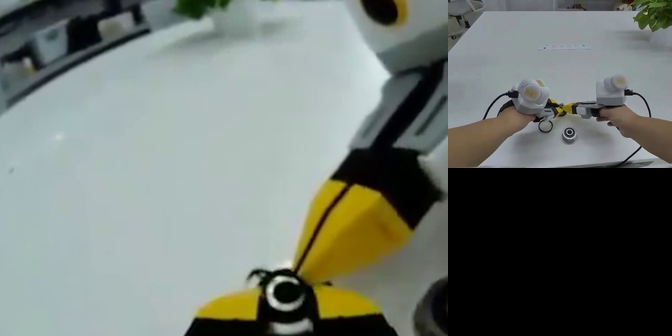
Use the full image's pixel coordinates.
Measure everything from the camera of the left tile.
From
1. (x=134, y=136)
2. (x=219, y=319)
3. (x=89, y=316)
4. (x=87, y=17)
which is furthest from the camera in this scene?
(x=87, y=17)

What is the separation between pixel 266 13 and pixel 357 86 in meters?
0.868

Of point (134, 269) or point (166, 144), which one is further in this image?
point (166, 144)

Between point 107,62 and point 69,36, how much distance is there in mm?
1449

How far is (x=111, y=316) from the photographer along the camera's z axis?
14.8cm

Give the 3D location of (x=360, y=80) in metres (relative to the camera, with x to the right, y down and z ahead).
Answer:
(0.185, -0.123, 0.338)

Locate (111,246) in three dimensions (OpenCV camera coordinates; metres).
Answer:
(-0.088, 0.059, 0.195)

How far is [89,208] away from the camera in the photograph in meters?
0.236

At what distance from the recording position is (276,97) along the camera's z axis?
1.092ft

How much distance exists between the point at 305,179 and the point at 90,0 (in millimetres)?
2651

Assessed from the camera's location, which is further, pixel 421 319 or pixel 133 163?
pixel 133 163

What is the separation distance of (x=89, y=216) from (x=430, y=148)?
0.251 metres

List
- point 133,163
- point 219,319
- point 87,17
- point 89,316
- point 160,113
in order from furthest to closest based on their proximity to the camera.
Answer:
point 87,17 > point 160,113 > point 133,163 > point 89,316 > point 219,319

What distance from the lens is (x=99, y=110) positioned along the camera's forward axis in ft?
1.440

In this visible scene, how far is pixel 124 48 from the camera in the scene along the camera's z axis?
38.62 inches

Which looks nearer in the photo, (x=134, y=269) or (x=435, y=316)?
(x=435, y=316)

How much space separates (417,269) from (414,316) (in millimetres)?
32

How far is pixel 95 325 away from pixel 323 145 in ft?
0.758

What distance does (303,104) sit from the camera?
1.010 ft

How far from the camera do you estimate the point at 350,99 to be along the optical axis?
0.969ft

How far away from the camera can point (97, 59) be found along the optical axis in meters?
0.924

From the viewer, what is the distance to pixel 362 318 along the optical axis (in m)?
0.072

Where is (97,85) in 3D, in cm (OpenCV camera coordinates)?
(-30.6, -18.6, 58.7)
